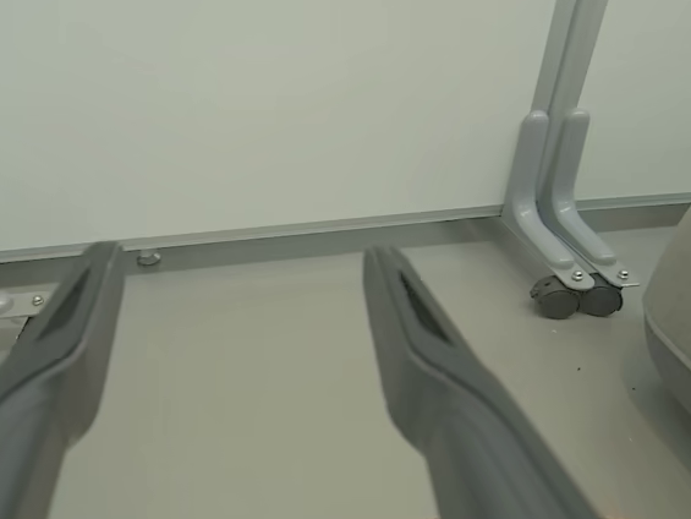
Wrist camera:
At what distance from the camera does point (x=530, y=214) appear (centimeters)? About 99.2 cm
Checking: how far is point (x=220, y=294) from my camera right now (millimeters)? About 899 mm
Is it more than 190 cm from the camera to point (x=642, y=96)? Nope
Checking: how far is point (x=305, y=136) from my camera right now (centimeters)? About 85.0 cm
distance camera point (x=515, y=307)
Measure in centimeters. About 93.8 cm
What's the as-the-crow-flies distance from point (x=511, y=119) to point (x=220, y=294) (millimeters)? About 503 mm
